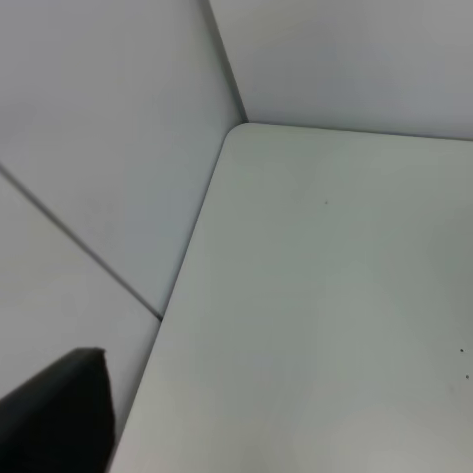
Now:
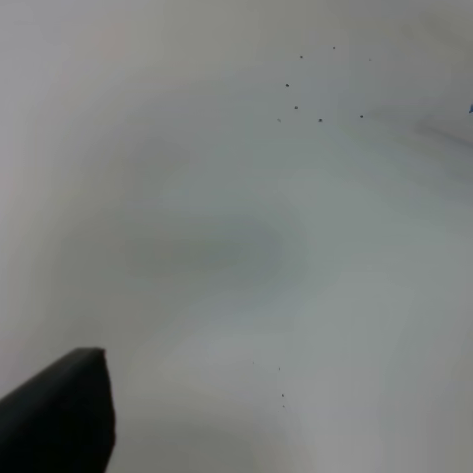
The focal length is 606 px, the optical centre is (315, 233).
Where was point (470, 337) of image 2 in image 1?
out of view
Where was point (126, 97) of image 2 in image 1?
[322, 354]
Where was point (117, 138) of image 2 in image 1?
[314, 404]
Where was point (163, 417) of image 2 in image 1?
out of view
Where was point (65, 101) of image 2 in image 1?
[273, 352]
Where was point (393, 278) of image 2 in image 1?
out of view
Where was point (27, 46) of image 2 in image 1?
[242, 280]
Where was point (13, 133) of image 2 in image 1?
[232, 385]
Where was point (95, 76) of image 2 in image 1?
[297, 325]
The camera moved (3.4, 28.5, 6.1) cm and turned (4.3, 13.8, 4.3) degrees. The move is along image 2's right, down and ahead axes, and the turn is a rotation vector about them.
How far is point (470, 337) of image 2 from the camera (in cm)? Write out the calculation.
In image 1: out of view, so can't triangulate
Estimated depth ≈ 37.0 cm
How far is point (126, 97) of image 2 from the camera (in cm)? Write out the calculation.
In image 1: (322, 354)
Lens distortion: small
Without the rotation = (322, 354) rotated by (-4.3, -13.8, -4.3) degrees = (184, 411)
Disparity in y = 411 - 97 = 314 px
Pixels from centre = 411 - 233 = 178 px
Depth = (focal length · move down - pixels from centre · move ahead) / disparity = (606 · 28.5 - 178 · 6.1) / 314 = (17271 - 1085.8) / 314 = 16185.2 / 314 = 51.5 cm
